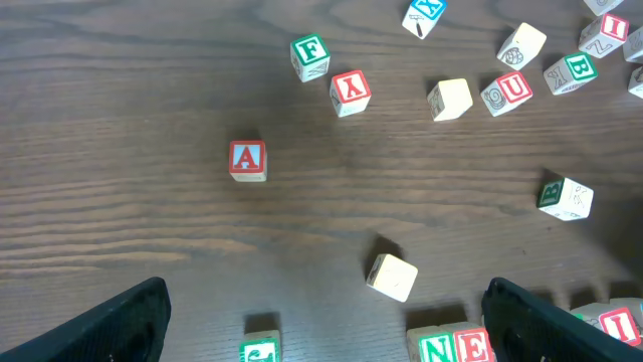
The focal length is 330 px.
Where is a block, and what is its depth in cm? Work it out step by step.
Location: (394, 273)
Edges: (385, 293), (400, 259)
Apparent size = sqrt((400 - 385)**2 + (293 - 259)**2) = 37 px
Actual size ~ 3.1 cm
Distance from the camera = focal length * actual size / apparent size = 330 * 3.1 / 37 = 27.6 cm
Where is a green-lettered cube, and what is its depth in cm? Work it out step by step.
Location: (566, 196)
Edges: (557, 218), (574, 182)
Apparent size = sqrt((574 - 557)**2 + (218 - 182)**2) = 40 px
Actual size ~ 3.8 cm
Distance from the camera = focal length * actual size / apparent size = 330 * 3.8 / 40 = 31.4 cm
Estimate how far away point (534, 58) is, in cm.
37.5
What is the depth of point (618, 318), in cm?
27.7
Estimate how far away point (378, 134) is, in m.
0.335
